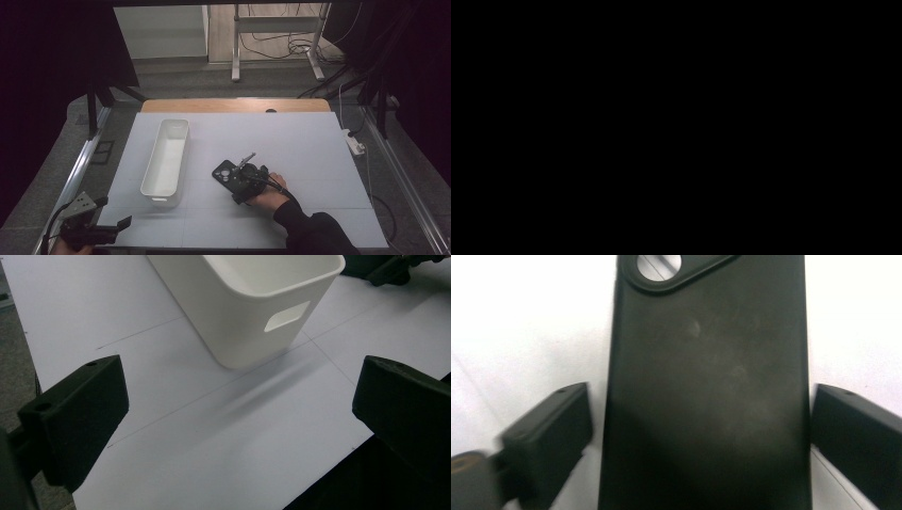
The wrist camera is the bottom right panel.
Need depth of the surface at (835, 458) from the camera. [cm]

7.6 cm.

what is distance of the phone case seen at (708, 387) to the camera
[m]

0.086 m.

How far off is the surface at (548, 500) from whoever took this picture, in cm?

6.1 cm.

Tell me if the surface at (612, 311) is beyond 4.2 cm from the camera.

Yes.

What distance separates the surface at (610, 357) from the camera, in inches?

3.7 in.

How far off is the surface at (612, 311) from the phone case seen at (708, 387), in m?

0.053 m.

